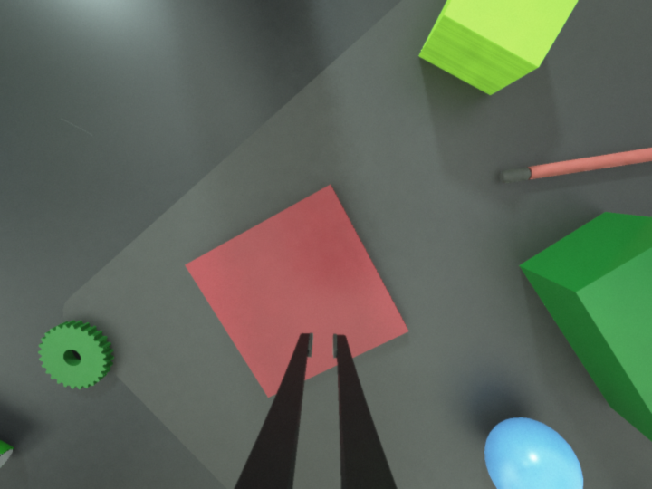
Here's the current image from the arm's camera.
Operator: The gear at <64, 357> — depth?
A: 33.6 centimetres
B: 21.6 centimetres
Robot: B
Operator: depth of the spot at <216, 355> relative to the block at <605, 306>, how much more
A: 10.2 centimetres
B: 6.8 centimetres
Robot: B
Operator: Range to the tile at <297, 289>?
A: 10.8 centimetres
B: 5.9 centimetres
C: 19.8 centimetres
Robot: C
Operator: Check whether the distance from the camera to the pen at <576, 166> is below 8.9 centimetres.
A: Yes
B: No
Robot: B
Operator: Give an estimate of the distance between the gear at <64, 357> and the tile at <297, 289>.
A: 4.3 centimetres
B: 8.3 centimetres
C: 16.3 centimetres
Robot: C
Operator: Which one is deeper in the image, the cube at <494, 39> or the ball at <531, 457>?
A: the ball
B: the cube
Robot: A
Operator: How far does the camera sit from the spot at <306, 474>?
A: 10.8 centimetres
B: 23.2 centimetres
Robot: B
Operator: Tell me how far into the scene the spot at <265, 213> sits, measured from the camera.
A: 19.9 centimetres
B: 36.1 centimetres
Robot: A
